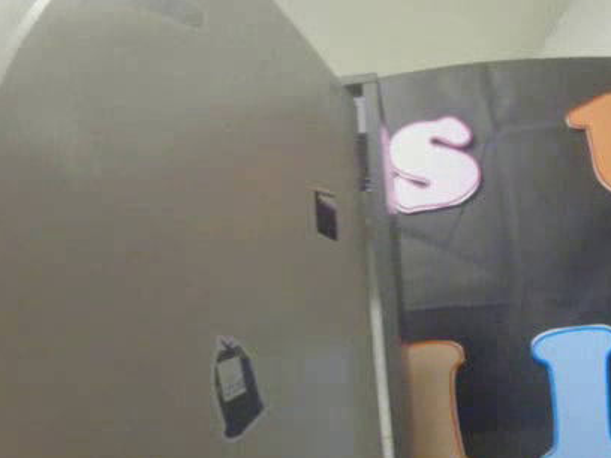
**Question:** From the camera's point of view, which is nearer: the point at [432, 186] or the point at [578, 301]?
1) the point at [578, 301] 2) the point at [432, 186]
**Answer:** 1) the point at [578, 301]

**Question:** Estimate the distance that separates the point at [496, 47] and the point at [414, 294].
1) 2.956 m 2) 1.530 m
**Answer:** 2) 1.530 m

**Question:** Given the point at [442, 69] and the point at [545, 11], return the one farther from the camera.
1) the point at [545, 11] 2) the point at [442, 69]
**Answer:** 1) the point at [545, 11]

**Question:** Nearer to camera: the point at [414, 294], or the point at [496, 47]?
1) the point at [414, 294] 2) the point at [496, 47]
**Answer:** 1) the point at [414, 294]

**Question:** Report the depth value at the point at [538, 295].
1) 0.530 m 2) 1.116 m 3) 0.769 m 4) 1.618 m
**Answer:** 3) 0.769 m

**Question:** I want to know how far the point at [432, 186] is from the point at [442, 69].
1) 1.106 m 2) 0.331 m 3) 0.605 m
**Answer:** 2) 0.331 m

**Question:** Find the distance between the point at [545, 11] and the point at [578, 301].
1) 2.236 m 2) 1.439 m
**Answer:** 2) 1.439 m

